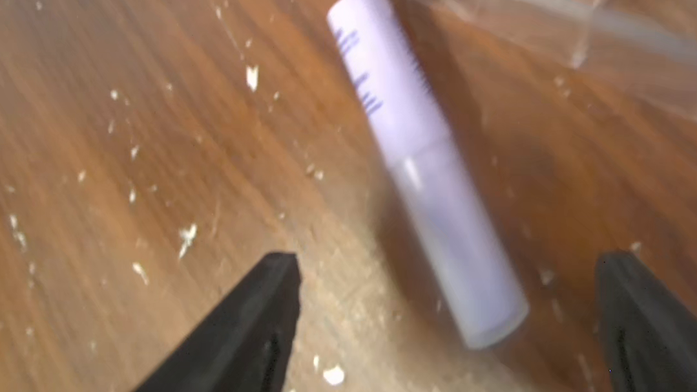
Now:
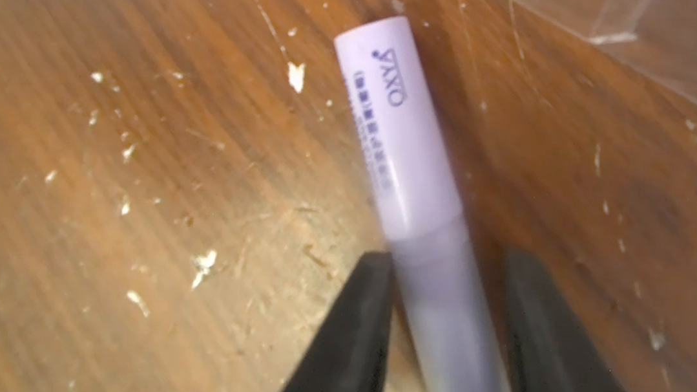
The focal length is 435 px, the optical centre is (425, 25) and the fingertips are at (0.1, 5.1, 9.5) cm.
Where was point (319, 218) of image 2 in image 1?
[269, 189]
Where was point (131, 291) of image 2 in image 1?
[135, 263]
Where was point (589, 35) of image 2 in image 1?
[464, 17]
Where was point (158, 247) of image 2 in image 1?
[155, 225]
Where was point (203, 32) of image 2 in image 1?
[186, 51]
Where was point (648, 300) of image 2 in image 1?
[536, 240]
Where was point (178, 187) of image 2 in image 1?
[169, 175]
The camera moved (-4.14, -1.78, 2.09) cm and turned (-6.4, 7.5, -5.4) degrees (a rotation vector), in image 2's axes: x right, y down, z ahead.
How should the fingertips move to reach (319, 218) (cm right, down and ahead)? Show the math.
In image 1: (269, 189)
Lens distortion: small
Without the rotation = (269, 189) rotated by (6.4, -7.5, 5.4) degrees = (195, 125)
Shift in x = 195 - 319 = -124 px
Pixels from centre = 195 - 425 = -230 px
Depth = (focal length * move right - pixels from centre * move ahead) / shift = (435 * (-4.14) - (-230) * 2.09) / (-124) = (-1800.9 - (-480.7)) / (-124) = -1320.2 / (-124) = 10.6 cm
Right of the camera ~ -2.6 cm
Down from the camera ~ 4.4 cm
From the fingertips = (right, down, depth) - fingertips = (-2.6, 4.4, 10.6) - (0.1, 5.1, 9.5) = (-2.7, -0.7, 1.1) cm
Between the fingers? maybe
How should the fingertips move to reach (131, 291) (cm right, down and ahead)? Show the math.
In image 1: (135, 263)
Lens distortion: small
Without the rotation = (135, 263) rotated by (6.4, -7.5, 5.4) degrees = (42, 192)
Shift in y = 192 - 291 = -99 px
Pixels from centre = 192 - 25 = 167 px
Depth = (focal length * move down - pixels from centre * move ahead) / shift = (435 * (-1.78) - 167 * 2.09) / (-99) = (-774.3 - 349.03) / (-99) = -1123.33 / (-99) = 11.3 cm
Right of the camera ~ -7.7 cm
Down from the camera ~ 6.5 cm
From the fingertips = (right, down, depth) - fingertips = (-7.7, 6.5, 11.3) - (0.1, 5.1, 9.5) = (-7.8, 1.4, 1.8) cm
Between the fingers? no
